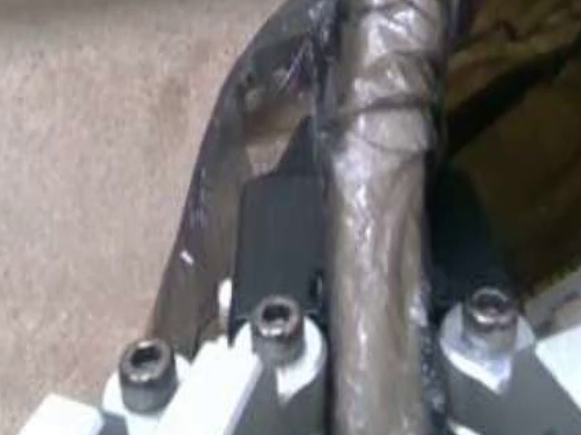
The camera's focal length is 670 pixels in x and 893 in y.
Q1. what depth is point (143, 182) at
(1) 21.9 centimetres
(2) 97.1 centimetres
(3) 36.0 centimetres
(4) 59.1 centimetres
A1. 4

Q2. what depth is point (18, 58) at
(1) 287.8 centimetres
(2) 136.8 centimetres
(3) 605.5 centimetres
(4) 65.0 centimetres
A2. 4

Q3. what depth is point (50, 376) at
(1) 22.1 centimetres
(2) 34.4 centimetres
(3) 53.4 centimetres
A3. 3

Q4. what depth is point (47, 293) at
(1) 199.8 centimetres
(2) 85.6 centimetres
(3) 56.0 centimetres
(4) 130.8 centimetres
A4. 3

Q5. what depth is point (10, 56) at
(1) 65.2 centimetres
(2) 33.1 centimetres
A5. 1

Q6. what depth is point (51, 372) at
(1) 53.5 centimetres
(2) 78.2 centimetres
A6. 1

